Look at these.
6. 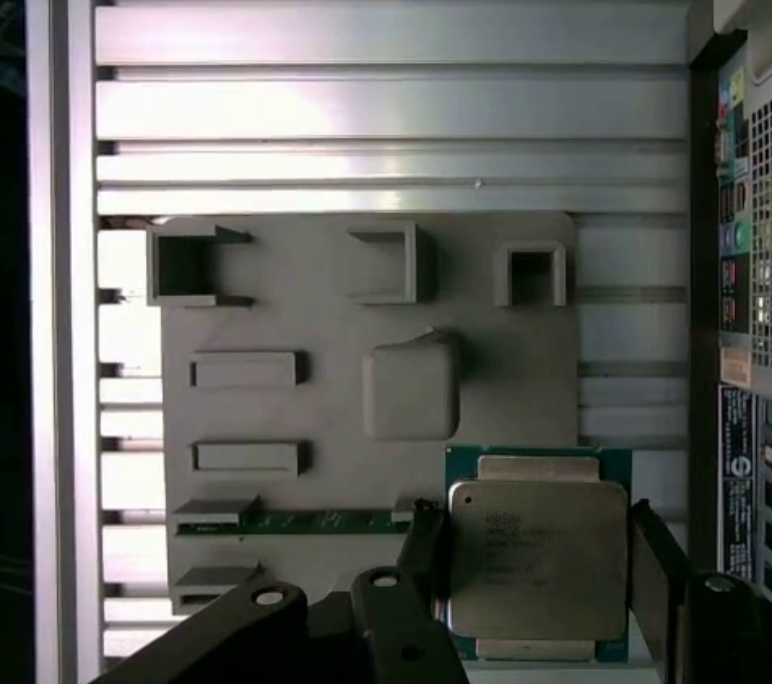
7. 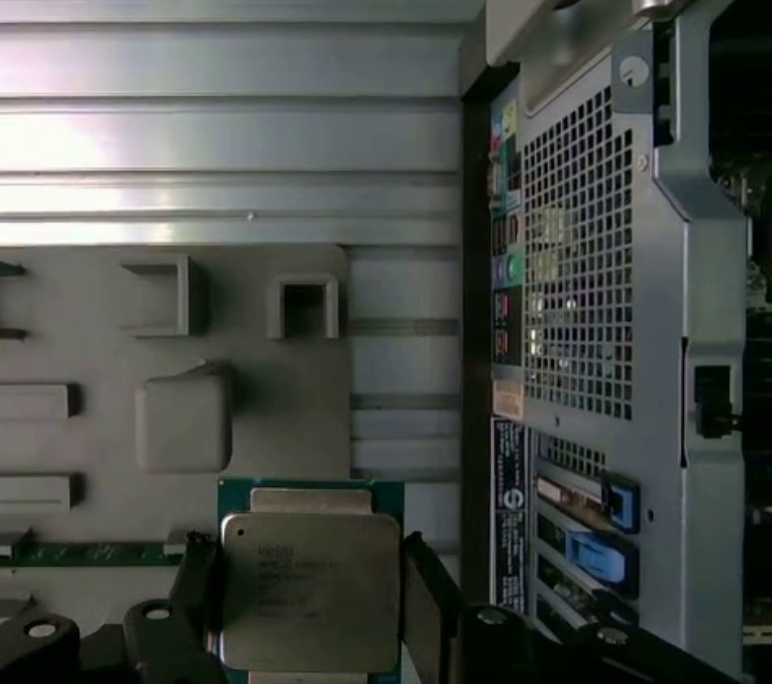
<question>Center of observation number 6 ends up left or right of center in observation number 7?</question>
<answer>left</answer>
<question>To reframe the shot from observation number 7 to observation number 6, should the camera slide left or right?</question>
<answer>left</answer>
